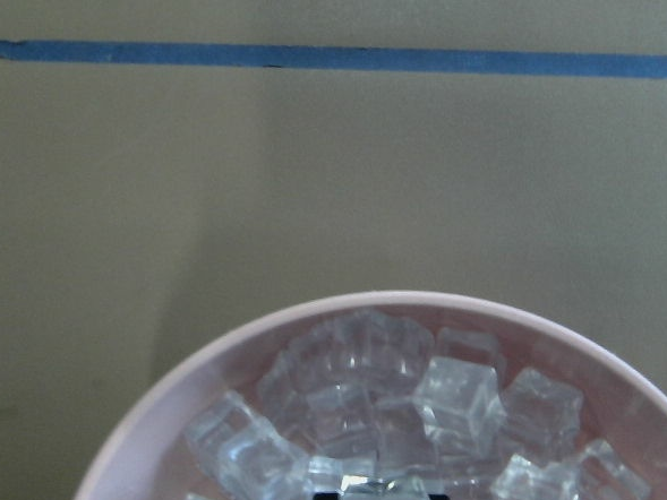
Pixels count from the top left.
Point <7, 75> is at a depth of 9.8 in.
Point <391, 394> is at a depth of 7.2 in.
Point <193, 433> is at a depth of 7.5 in.
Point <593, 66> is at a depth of 9.1 in.
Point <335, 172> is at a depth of 9.4 in.
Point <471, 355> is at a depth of 7.1 in.
